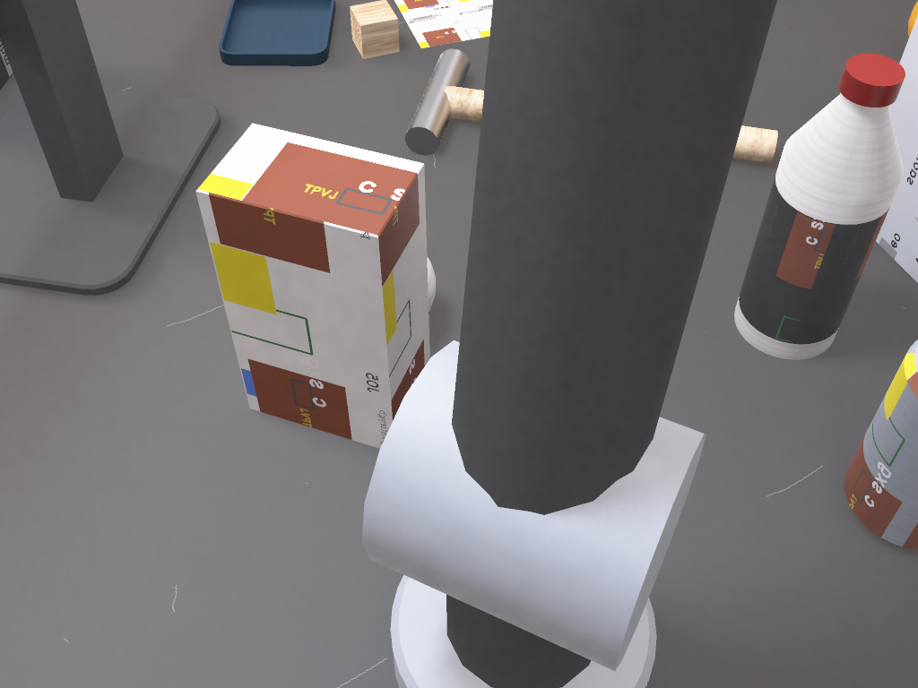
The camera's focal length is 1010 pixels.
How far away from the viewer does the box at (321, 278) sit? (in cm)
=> 50.3
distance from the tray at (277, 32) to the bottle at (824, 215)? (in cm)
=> 53.7
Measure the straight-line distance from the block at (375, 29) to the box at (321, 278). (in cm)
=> 42.3
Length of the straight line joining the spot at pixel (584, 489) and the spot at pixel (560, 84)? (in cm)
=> 15.1
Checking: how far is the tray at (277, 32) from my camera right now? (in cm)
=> 89.5
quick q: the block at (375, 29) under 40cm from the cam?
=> no
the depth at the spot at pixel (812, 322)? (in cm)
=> 62.0
